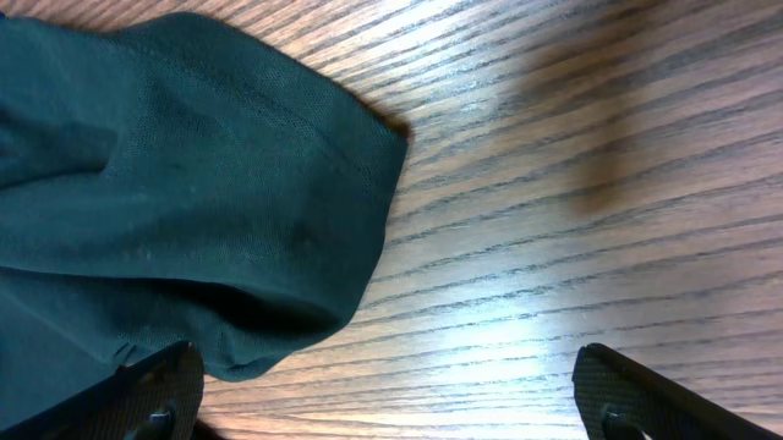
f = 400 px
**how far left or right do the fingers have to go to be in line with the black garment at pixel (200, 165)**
Left 6.7 centimeters

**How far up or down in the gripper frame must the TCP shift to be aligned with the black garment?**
Up 3.0 centimeters

